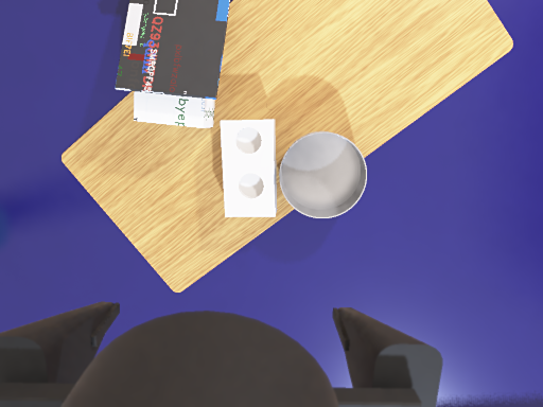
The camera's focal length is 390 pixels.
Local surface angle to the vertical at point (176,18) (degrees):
71°
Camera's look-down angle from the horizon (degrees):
77°
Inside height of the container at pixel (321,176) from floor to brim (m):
0.03 m
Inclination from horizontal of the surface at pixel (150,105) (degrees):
0°
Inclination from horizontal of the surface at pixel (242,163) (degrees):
0°
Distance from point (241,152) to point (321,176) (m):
0.09 m
